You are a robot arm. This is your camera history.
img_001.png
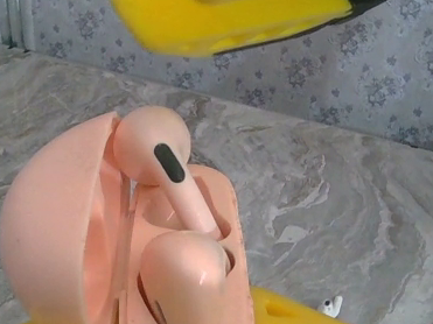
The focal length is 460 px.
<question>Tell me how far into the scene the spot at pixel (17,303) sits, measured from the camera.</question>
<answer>Approx. 0.338 m</answer>
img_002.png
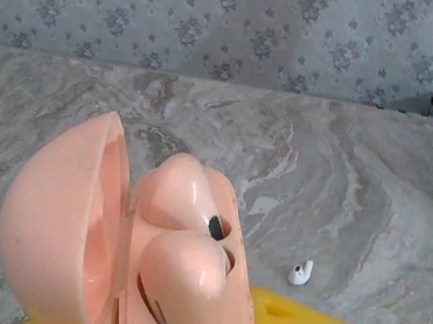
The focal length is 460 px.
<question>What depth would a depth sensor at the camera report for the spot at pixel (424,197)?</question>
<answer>Approx. 0.499 m</answer>
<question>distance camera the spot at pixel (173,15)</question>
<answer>Approx. 0.651 m</answer>
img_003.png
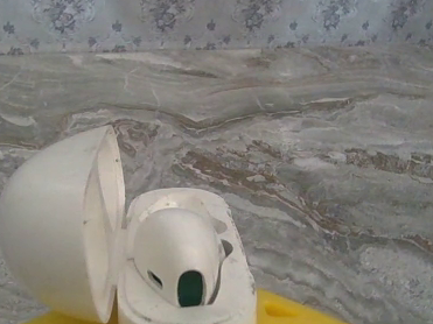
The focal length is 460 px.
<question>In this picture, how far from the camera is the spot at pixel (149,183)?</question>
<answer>Approx. 0.363 m</answer>
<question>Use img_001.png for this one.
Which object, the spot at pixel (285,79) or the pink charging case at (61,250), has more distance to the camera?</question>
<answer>The spot at pixel (285,79)</answer>
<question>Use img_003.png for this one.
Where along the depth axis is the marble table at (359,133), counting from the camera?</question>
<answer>Approx. 0.477 m</answer>
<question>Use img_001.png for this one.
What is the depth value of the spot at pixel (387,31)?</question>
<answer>Approx. 0.611 m</answer>
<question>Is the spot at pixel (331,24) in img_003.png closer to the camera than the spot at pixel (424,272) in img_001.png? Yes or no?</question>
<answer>No</answer>
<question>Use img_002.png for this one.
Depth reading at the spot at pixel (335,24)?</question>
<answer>Approx. 0.621 m</answer>
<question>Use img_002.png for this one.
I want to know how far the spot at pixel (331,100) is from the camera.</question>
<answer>Approx. 0.636 m</answer>
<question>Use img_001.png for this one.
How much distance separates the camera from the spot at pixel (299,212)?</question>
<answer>Approx. 0.479 m</answer>
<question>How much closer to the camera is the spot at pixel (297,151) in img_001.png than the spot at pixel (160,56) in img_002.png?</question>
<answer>0.124 m</answer>
